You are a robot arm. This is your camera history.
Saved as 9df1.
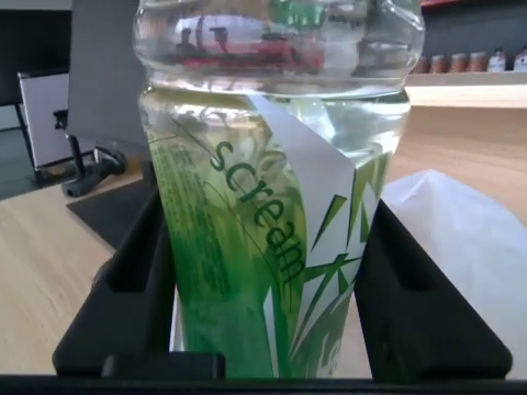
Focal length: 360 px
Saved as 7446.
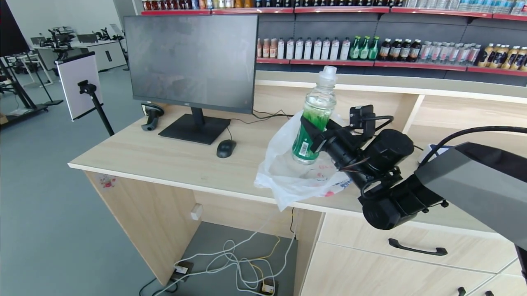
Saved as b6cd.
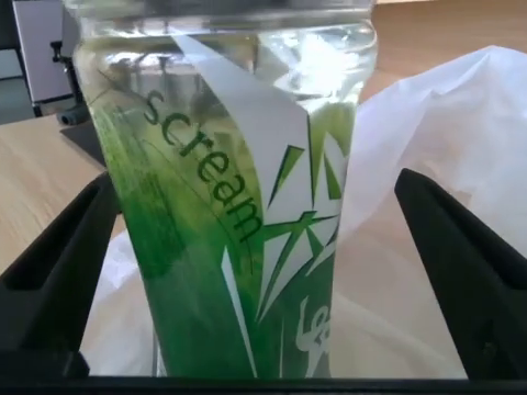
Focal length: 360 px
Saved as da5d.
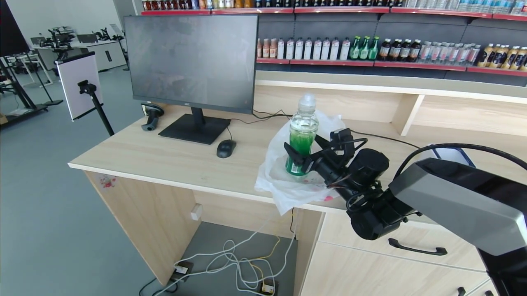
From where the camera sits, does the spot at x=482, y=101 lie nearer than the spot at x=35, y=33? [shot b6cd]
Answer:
Yes
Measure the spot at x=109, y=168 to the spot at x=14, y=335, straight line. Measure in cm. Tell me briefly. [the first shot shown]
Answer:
Somewhere around 44.4 centimeters.
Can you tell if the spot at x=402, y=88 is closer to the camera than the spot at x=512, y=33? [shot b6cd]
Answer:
Yes
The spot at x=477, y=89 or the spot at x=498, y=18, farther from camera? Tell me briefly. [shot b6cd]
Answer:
Probably the spot at x=498, y=18.
